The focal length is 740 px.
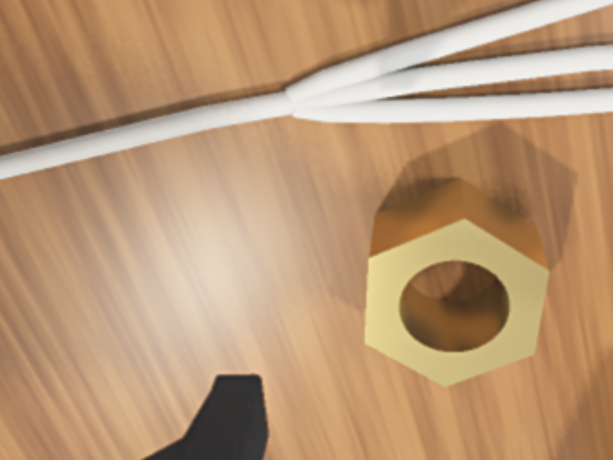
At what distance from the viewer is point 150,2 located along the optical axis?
15.9 cm

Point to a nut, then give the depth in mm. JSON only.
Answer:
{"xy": [464, 324], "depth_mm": 174}

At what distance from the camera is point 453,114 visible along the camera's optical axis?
0.508 feet

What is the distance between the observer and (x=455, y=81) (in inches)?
5.96

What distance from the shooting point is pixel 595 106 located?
0.489ft

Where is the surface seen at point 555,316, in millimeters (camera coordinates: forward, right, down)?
(181, 63, 22)

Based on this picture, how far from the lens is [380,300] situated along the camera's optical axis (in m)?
0.16

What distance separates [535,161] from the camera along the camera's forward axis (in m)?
0.16

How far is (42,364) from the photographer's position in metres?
0.21

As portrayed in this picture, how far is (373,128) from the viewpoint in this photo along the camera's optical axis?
16.4cm
